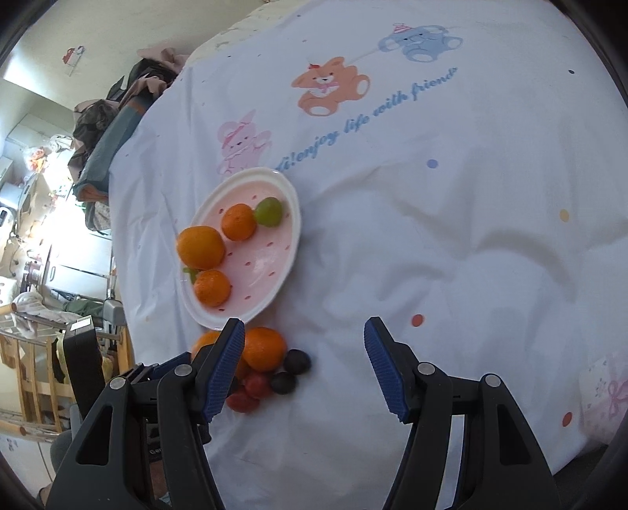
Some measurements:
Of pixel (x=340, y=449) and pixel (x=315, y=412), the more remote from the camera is pixel (x=315, y=412).
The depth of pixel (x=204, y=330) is 27.2 cm.
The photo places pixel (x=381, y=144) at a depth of 21.3 cm.
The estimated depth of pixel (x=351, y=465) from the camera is 13.4 cm.
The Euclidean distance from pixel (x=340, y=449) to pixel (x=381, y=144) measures 27.8 cm.
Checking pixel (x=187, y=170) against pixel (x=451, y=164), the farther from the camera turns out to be pixel (x=187, y=170).
